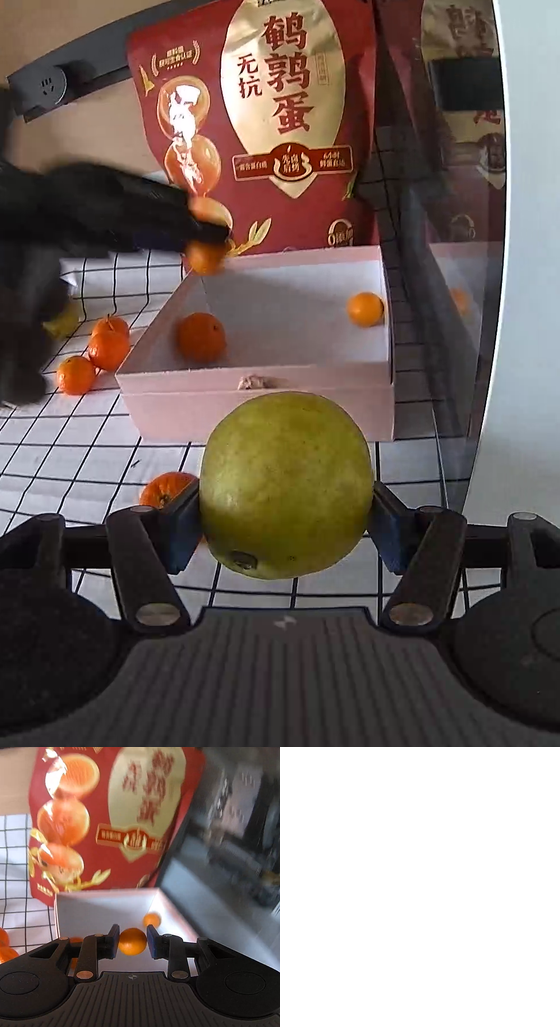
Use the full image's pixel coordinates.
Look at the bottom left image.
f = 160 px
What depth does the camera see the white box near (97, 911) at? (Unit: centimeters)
27.5 centimeters
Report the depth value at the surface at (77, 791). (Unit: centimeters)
17.9 centimeters
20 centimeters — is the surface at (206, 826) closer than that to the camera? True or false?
false
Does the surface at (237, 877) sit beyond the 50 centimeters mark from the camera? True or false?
false
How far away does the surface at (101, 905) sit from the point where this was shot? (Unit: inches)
10.7 inches
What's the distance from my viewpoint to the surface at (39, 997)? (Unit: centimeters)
3.8 centimeters
